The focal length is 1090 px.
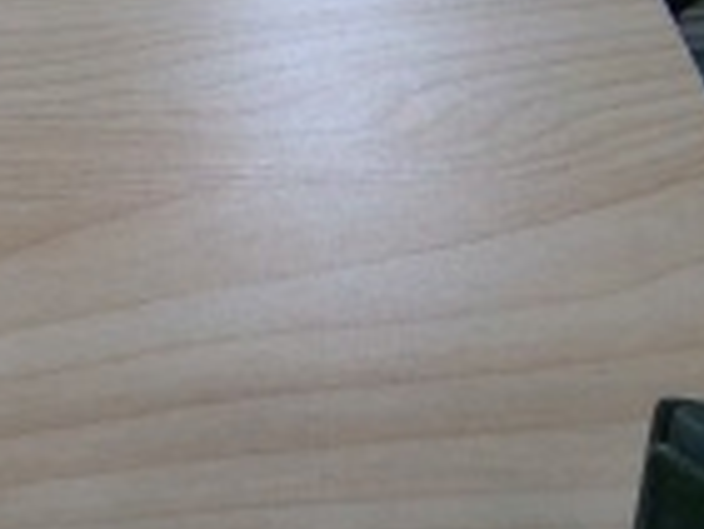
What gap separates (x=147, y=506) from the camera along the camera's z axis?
0.448ft

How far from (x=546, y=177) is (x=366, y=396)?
0.181 ft

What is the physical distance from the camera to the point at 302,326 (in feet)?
0.528

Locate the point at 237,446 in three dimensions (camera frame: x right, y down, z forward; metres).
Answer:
(-0.015, 0.024, 0.145)

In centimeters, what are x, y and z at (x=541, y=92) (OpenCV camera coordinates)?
(3.1, -2.9, 20.4)

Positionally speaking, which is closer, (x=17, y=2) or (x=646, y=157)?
(x=646, y=157)

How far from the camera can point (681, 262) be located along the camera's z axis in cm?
17.4

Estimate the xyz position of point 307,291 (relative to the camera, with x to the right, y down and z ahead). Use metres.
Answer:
(-0.007, 0.004, 0.166)

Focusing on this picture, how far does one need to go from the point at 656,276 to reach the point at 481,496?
1.93 inches

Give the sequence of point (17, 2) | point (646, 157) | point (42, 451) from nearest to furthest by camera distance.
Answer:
point (42, 451)
point (646, 157)
point (17, 2)

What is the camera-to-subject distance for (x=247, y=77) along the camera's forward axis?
0.677ft

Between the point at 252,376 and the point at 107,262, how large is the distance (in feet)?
0.109

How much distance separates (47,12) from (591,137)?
109mm

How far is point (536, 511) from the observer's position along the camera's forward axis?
0.140 metres

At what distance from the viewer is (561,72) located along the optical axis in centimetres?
20.9

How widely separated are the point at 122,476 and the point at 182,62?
0.096 m

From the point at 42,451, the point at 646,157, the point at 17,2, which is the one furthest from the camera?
the point at 17,2

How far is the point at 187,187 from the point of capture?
0.183 metres

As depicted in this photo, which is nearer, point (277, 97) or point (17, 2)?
point (277, 97)

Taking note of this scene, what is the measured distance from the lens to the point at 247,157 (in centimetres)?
18.9

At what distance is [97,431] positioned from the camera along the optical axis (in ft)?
0.476
